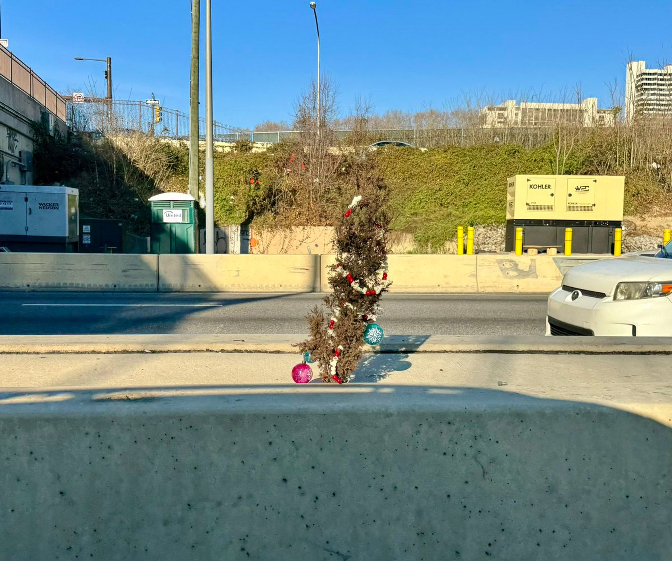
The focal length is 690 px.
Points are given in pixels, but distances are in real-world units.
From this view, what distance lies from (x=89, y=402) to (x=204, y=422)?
48 centimetres

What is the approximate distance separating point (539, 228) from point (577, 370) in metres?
18.7

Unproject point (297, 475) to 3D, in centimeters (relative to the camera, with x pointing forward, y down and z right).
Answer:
(256, 73, -14)

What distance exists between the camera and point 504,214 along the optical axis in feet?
92.0

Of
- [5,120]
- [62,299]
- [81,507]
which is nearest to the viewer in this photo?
[81,507]

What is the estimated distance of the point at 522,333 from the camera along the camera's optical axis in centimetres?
991

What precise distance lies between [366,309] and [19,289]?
13123 mm

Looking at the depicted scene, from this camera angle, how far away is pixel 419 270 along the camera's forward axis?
16141 mm

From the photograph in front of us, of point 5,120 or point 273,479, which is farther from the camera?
point 5,120

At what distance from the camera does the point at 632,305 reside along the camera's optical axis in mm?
6215

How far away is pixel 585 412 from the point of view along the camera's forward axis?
259cm

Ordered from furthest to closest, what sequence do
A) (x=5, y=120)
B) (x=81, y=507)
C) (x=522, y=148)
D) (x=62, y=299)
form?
(x=522, y=148) → (x=5, y=120) → (x=62, y=299) → (x=81, y=507)

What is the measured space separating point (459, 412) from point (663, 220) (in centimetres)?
2879

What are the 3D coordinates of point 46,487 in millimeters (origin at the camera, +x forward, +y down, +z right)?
(2504, 754, -1056)

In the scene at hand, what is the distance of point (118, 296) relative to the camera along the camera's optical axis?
1458cm

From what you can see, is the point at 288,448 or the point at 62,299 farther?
the point at 62,299

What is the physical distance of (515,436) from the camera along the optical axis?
2.59 m

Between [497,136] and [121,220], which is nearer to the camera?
[121,220]

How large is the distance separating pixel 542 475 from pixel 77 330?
8.47m

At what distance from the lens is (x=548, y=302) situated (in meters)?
7.24

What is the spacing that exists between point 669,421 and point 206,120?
17737 millimetres

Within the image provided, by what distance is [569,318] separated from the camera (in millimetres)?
6746

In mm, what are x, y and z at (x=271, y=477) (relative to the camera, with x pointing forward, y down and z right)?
(2555, 731, -241)
